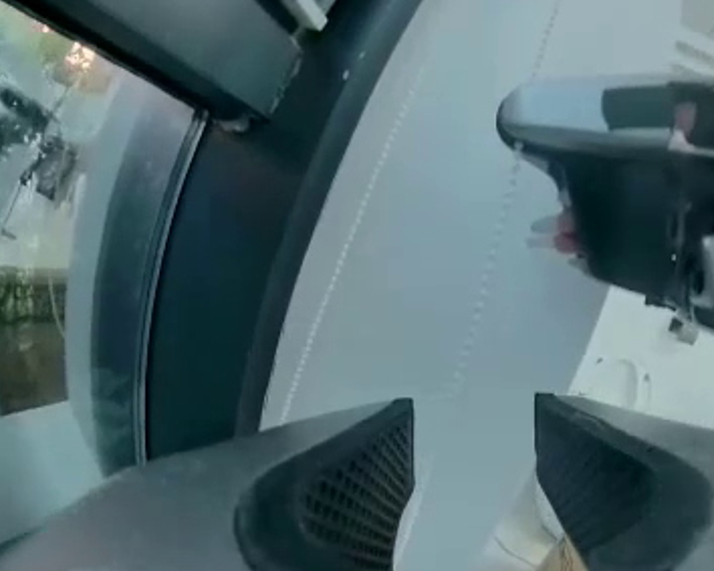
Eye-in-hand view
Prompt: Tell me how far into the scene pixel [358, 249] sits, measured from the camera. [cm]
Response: It's 25.2 cm away.

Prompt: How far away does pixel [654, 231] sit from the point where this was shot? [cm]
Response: It's 8.9 cm away.

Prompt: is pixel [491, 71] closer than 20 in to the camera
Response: Yes.

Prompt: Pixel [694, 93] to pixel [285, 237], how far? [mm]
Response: 246 mm

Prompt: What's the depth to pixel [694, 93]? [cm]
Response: Looks like 4.9 cm.

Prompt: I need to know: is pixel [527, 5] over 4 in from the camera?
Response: Yes.

